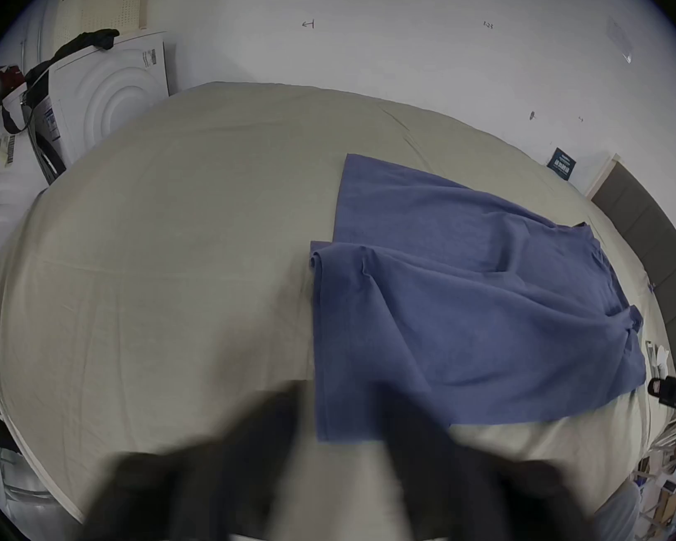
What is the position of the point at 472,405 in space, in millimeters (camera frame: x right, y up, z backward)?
(101, -99, -137)

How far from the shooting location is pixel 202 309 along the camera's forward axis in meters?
0.158

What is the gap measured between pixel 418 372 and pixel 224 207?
235 millimetres

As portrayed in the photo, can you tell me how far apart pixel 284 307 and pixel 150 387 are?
0.393 feet

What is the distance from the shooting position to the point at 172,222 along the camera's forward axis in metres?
0.206

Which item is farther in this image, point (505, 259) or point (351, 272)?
point (505, 259)

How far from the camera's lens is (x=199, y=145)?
30.8 centimetres

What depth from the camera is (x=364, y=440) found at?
0.120 meters

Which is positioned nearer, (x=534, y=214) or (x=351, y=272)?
(x=351, y=272)

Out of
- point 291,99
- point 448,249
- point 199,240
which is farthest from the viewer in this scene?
point 291,99

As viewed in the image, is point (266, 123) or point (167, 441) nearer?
point (167, 441)

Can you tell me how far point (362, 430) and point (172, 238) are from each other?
23.2 cm

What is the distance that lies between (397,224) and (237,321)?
18.1 centimetres

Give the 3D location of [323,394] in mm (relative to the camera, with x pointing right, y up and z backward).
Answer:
(-9, -77, -133)

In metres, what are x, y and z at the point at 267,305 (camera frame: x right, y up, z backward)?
(-0.052, -0.026, -0.168)

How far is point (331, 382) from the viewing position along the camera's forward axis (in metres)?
0.137

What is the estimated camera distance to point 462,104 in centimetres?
71.8

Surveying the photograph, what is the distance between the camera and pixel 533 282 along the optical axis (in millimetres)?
222

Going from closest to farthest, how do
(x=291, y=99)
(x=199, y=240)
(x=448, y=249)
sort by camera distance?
(x=199, y=240)
(x=448, y=249)
(x=291, y=99)

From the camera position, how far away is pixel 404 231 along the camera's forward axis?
237mm

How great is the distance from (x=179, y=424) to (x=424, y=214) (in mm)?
306

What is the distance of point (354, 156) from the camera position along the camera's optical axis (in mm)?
313

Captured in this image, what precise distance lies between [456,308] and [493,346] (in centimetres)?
5.0
